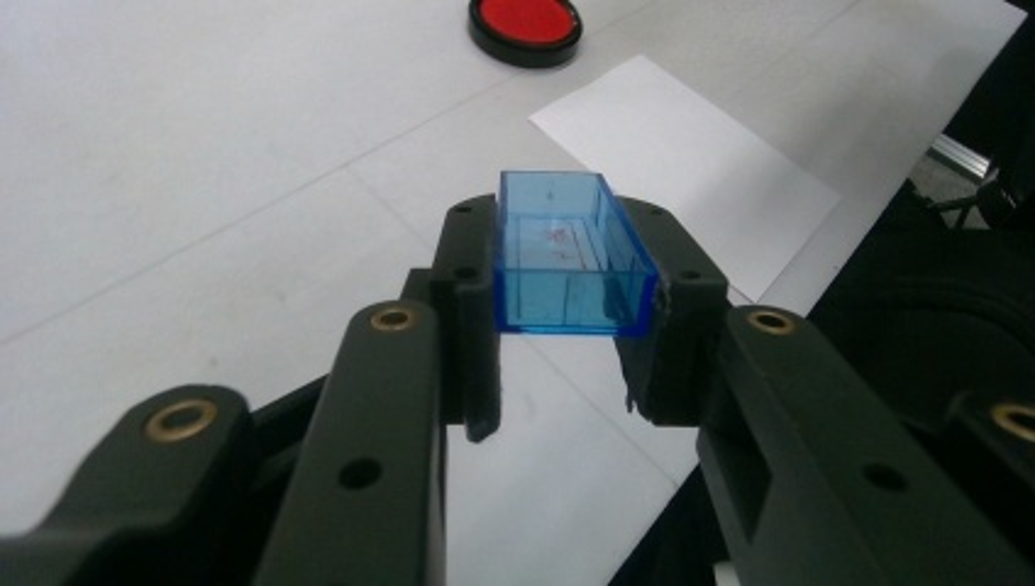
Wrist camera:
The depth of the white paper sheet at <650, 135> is 0.295 meters.
